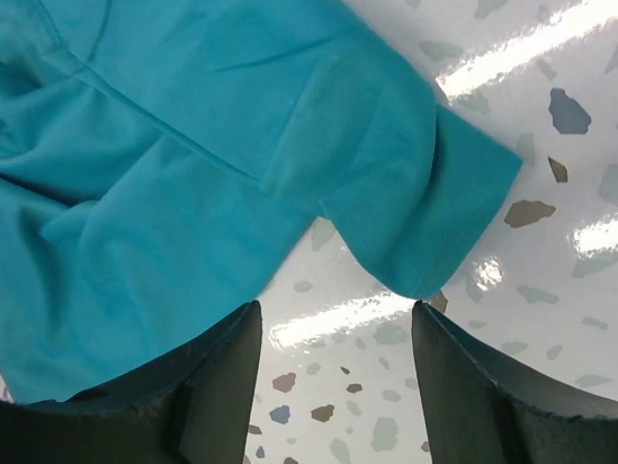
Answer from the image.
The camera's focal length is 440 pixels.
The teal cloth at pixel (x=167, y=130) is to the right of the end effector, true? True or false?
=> False
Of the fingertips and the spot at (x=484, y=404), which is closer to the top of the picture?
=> The fingertips
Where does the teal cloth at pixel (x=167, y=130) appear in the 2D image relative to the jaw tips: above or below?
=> Above
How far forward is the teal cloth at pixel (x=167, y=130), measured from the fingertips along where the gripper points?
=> 12.2cm
